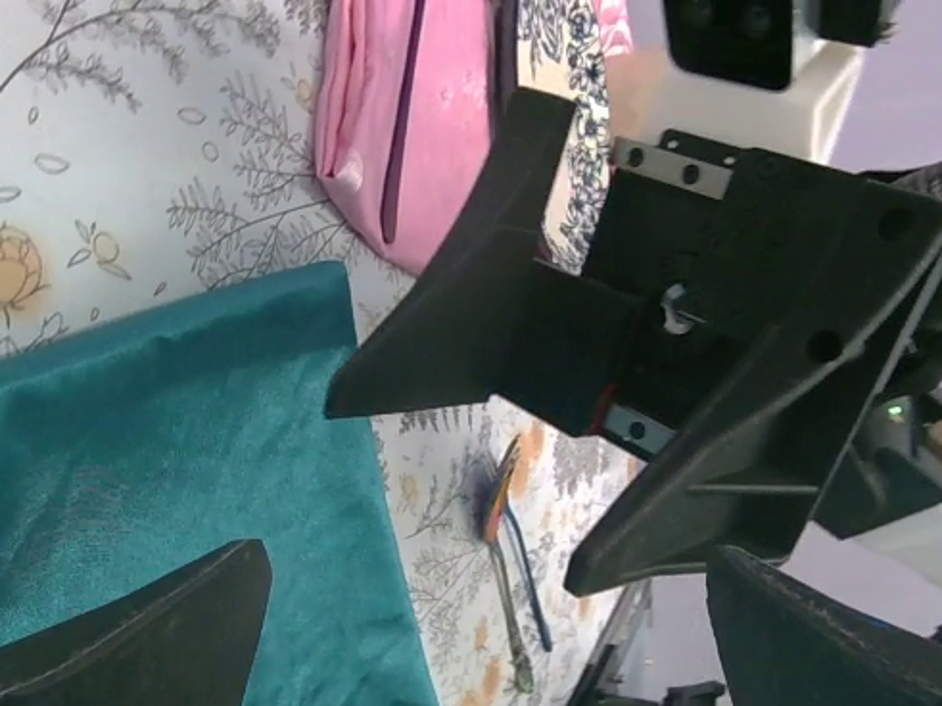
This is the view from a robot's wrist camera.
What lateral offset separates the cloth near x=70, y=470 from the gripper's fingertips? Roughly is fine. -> Estimate: 10 cm left.
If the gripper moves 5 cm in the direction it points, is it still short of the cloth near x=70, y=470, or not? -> No
